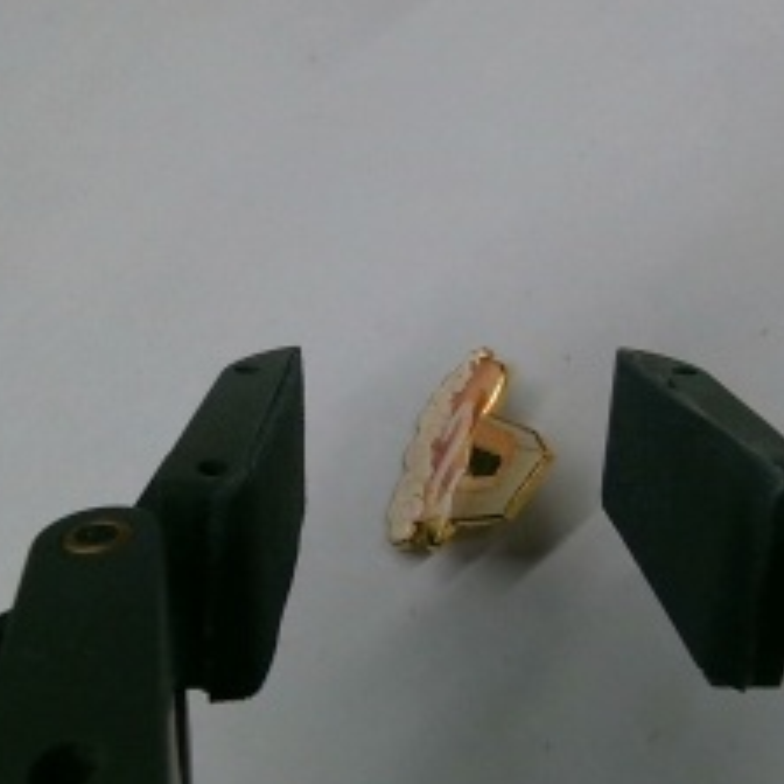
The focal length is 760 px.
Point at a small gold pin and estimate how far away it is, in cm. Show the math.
Pixel: (477, 460)
Edge pixels: (390, 537), (506, 420)
Apparent span = sqrt((506 - 390)**2 + (537 - 420)**2) = 165 px
Actual span ~ 2.9 cm
Distance from the camera = focal length * actual span / apparent span = 760 * 2.9 / 165 = 13.4 cm
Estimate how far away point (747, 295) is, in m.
0.14
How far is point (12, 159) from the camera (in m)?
0.22
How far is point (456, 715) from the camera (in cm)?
12.3
